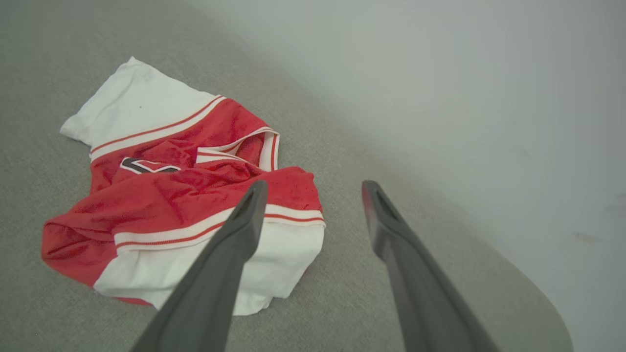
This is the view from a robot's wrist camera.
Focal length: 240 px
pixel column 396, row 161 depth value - 56.5 cm
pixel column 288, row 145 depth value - 31.6 cm
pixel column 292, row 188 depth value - 22.7 cm
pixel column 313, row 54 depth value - 52.9 cm
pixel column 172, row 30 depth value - 38.2 cm
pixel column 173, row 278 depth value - 16.0 cm
